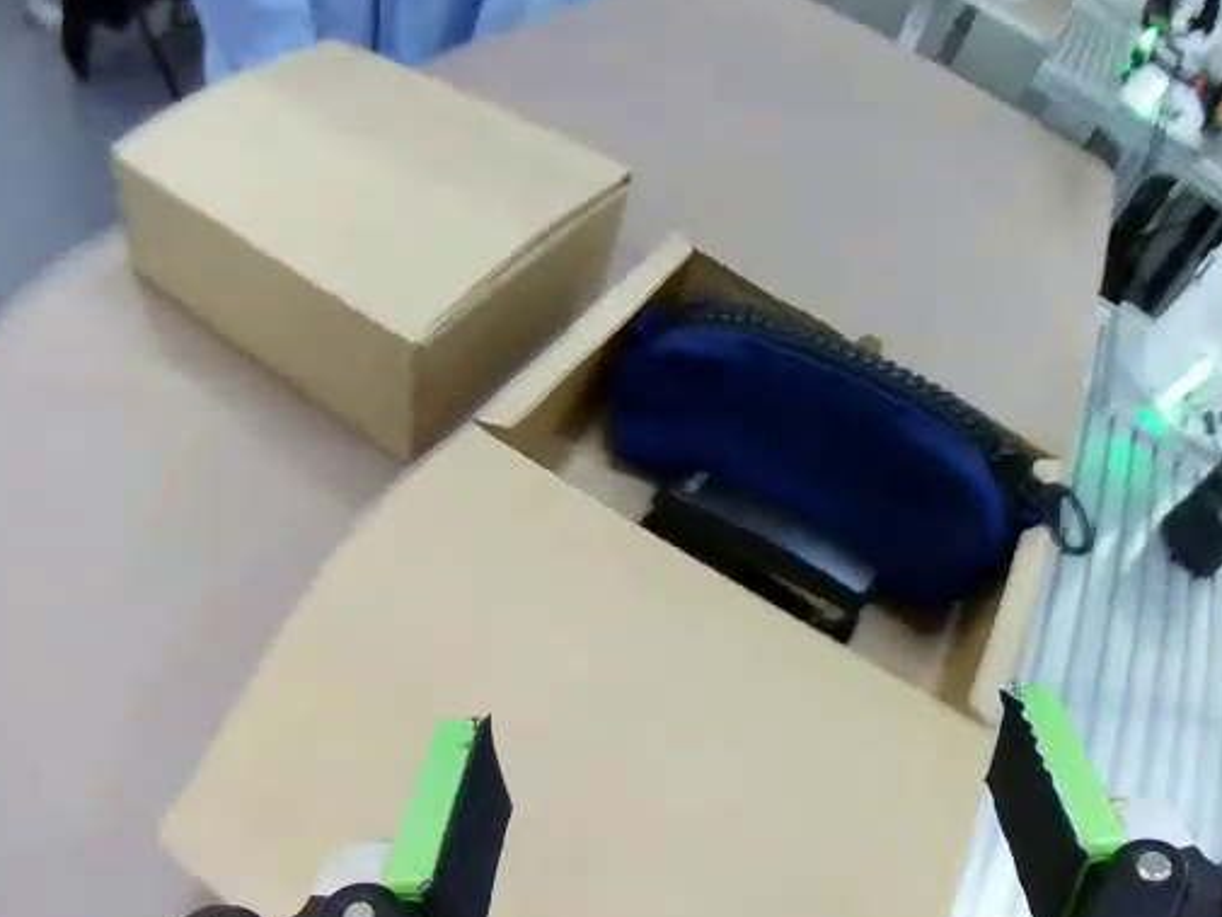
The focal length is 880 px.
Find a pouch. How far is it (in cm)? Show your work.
Location: (814, 448)
Opposite edges: (621, 343), (1015, 545)
Span in the image = √((1015 − 621)² + (545 − 343)²) = 443 px
Physical span ≈ 21.3 cm
Distance from the camera = focal length × physical span ÷ span in the image = 880 × 21.3 ÷ 443 = 42.3 cm
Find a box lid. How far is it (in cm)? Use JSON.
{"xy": [635, 756], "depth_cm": 28.3}
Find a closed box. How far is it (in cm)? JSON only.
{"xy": [369, 221], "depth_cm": 38.8}
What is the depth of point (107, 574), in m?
0.340
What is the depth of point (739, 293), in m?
0.469
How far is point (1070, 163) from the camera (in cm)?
90.1
